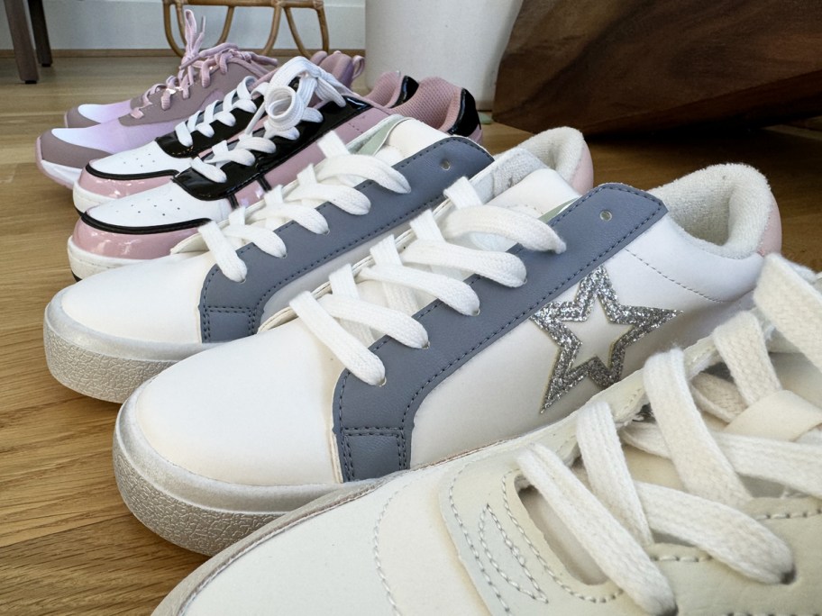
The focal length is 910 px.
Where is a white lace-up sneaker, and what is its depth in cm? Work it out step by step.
Position in the image: (443, 340)
Opposite edges: (119, 484), (768, 196)
Size in the image = √((768 − 119)² + (484 − 196)²) = 710 px
True size ≈ 22.9 cm
Depth = focal length × true size ÷ size in the image = 910 × 22.9 ÷ 710 = 29.4 cm
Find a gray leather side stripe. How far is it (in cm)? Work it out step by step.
Position in the image: (466, 335)
Opposite edges: (339, 446), (642, 192)
Size in the image = √((642 − 339)² + (446 − 192)²) = 395 px
True size ≈ 12.6 cm
Depth = focal length × true size ÷ size in the image = 910 × 12.6 ÷ 395 = 29.0 cm
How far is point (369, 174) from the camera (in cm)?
36.2
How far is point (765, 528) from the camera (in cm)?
21.1
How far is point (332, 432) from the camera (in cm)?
28.0
